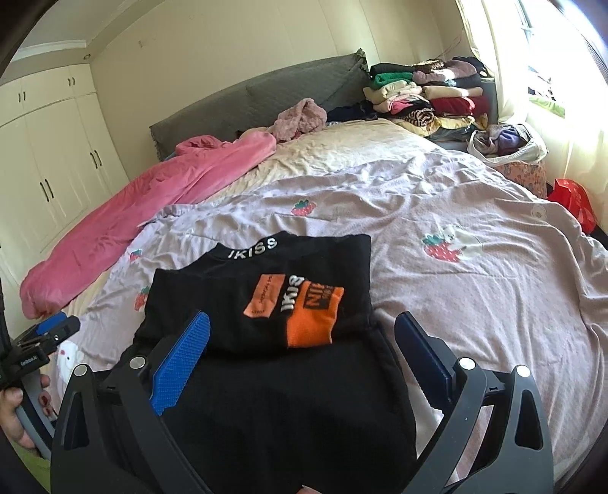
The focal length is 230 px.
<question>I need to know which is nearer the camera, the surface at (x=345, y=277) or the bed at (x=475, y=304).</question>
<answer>bed at (x=475, y=304)</answer>
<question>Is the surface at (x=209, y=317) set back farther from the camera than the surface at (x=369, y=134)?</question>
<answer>No.</answer>
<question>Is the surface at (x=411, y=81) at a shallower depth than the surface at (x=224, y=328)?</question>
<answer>No.</answer>
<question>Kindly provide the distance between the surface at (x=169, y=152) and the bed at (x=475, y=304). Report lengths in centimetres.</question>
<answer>250.0</answer>
